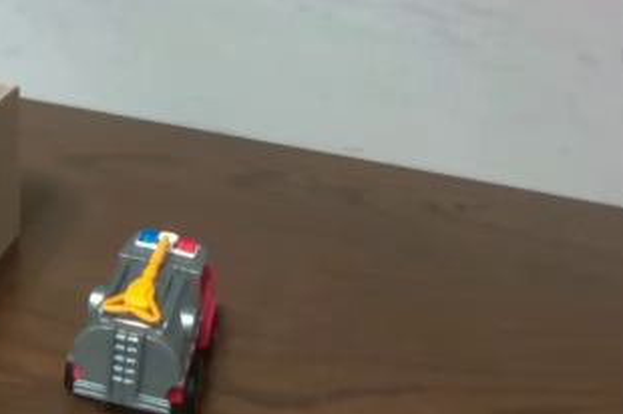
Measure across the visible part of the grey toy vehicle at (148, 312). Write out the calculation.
Actual span: about 8.1 cm
Endpoints: (126, 406), (168, 234)
Span in pixels = sqrt((168 - 126)^2 + (406 - 234)^2) = 177 px
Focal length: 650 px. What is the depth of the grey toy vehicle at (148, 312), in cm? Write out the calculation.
Distance from the camera = focal length * actual span / span in pixels = 650 * 8.1 / 177 = 29.7 cm
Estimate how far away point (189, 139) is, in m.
0.594
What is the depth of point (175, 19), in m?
0.567
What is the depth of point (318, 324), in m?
0.394
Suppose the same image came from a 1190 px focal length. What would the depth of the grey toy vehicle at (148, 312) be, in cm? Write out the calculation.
Distance from the camera = focal length * actual span / span in pixels = 1190 * 8.1 / 177 = 54.5 cm
